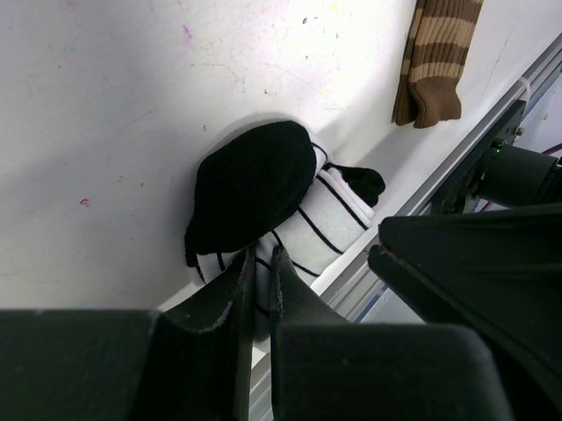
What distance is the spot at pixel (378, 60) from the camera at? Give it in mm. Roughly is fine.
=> about 175 mm
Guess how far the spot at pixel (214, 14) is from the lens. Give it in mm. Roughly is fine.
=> about 105 mm
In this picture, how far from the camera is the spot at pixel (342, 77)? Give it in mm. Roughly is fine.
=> about 160 mm
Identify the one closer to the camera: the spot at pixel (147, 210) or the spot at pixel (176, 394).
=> the spot at pixel (176, 394)
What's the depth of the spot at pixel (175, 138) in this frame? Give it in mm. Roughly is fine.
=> about 113 mm
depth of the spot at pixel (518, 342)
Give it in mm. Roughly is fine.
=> about 120 mm
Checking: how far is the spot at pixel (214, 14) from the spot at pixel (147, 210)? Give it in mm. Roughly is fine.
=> about 66 mm
